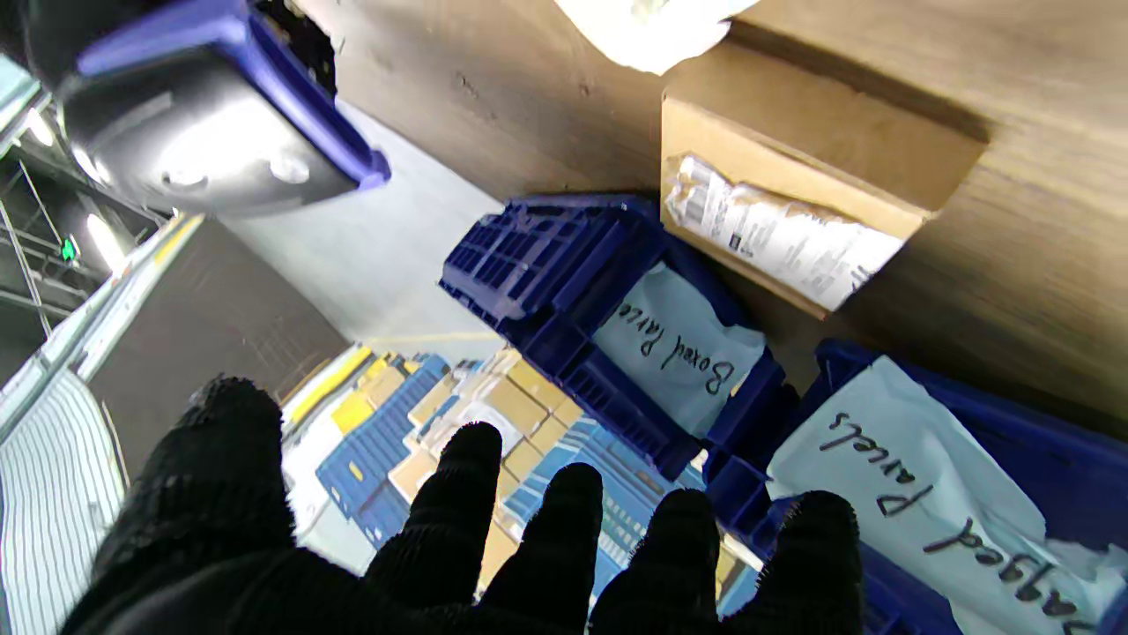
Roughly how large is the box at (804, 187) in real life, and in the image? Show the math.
Physical span ≈ 10.3 cm
Edges: (661, 126), (912, 234)
Apparent span = √((912 - 661)² + (234 - 126)²) = 273 px
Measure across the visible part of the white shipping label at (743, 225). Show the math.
Physical span ≈ 9.9 cm
Edges: (669, 196), (870, 276)
Apparent span = √((870 - 669)² + (276 - 196)²) = 216 px
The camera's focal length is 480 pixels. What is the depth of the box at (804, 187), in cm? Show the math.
Depth = focal length × physical span / apparent span = 480 × 10.3 / 273 = 18.1 cm
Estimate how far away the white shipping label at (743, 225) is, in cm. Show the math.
Depth = focal length × physical span / apparent span = 480 × 9.9 / 216 = 22.0 cm
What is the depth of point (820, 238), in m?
0.198
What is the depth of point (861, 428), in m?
0.266
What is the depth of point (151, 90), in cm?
12.6
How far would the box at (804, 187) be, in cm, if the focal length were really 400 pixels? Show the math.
Depth = focal length × physical span / apparent span = 400 × 10.3 / 273 = 15.1 cm
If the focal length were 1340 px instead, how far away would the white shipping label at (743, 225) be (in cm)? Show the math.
Depth = focal length × physical span / apparent span = 1340 × 9.9 / 216 = 61.4 cm
